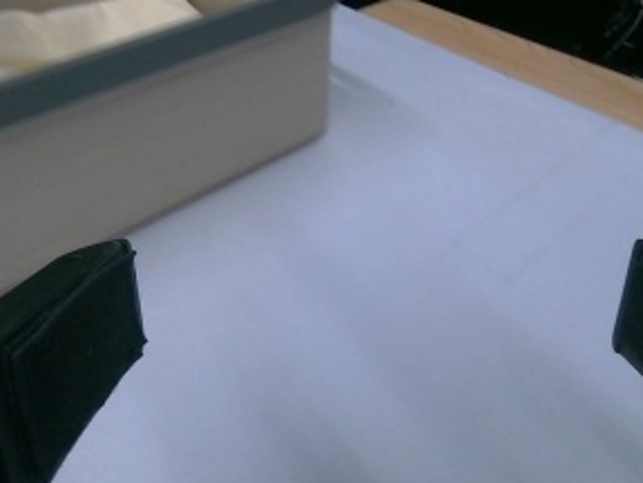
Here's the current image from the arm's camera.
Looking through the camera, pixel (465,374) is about 18.2cm away.
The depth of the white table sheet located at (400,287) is 21.2cm.
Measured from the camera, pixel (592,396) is 17.3cm away.
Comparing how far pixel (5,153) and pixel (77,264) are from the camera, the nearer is pixel (77,264).
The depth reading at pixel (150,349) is 19.5cm.
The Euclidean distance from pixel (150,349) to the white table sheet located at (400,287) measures 10.7cm.
